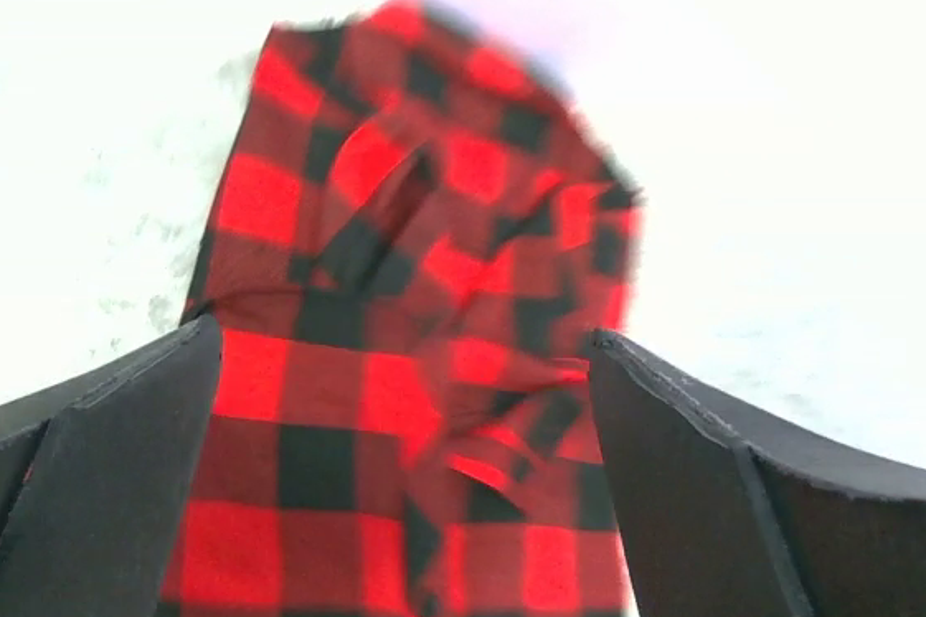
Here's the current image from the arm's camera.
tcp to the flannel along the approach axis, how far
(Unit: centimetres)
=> Approx. 14.5cm.
